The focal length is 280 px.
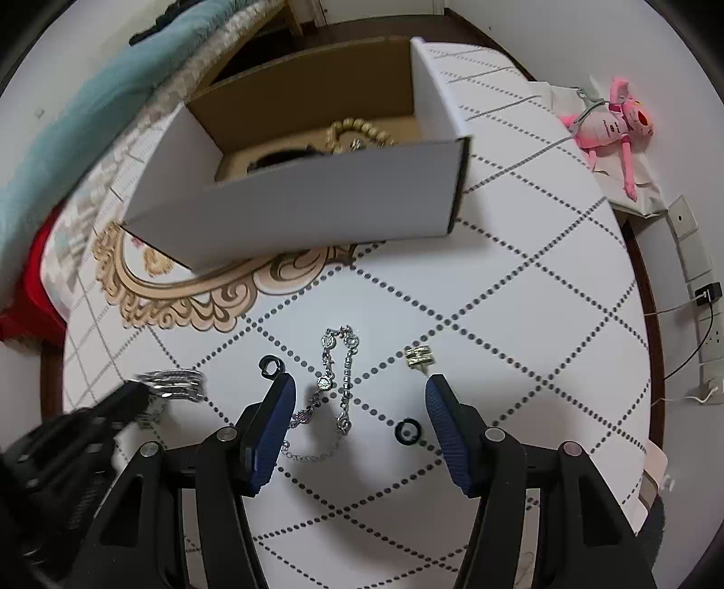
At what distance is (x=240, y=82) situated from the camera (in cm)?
13.4

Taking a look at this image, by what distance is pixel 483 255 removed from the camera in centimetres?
13.9

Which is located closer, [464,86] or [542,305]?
[542,305]

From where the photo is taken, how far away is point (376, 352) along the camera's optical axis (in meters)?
0.136

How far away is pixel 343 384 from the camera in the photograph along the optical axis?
0.134 meters

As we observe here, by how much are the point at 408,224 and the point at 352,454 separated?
118mm

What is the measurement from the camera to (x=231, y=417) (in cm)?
13.9

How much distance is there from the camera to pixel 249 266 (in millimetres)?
163

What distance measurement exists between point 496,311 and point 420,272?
0.045 meters

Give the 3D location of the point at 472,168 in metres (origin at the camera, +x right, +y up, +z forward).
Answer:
(0.073, 0.090, 0.155)

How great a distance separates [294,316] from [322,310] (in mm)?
16

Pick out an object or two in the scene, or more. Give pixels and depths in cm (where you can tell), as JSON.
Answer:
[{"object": "round table", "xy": [520, 281], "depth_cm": 13.2}, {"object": "beaded bracelet", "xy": [358, 133]}, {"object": "white cardboard box", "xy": [311, 199], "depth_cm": 11.3}, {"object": "black ring", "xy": [407, 432]}, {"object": "pink plush toy", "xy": [611, 124]}, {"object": "gold ring", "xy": [418, 355]}]

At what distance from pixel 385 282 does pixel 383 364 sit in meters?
0.042

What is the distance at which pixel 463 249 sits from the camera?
0.466 feet

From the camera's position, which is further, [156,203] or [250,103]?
[250,103]

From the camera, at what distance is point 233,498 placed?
5.1cm

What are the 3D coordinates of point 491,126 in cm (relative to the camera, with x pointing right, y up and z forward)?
(10.0, 13.9, 16.4)

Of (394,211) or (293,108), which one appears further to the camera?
(293,108)
